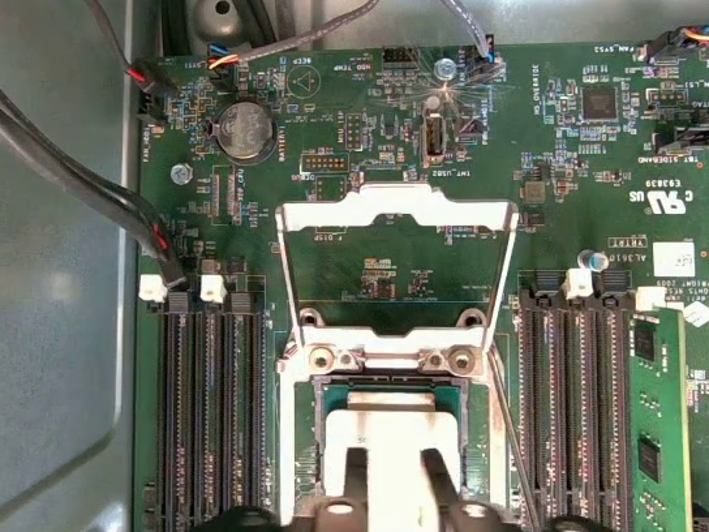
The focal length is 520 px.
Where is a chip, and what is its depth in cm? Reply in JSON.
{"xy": [601, 97], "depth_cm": 17.1}
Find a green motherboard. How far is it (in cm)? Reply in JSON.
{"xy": [615, 153], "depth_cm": 17.1}
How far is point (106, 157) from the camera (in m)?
0.163
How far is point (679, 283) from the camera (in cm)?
17.1
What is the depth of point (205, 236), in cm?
17.6
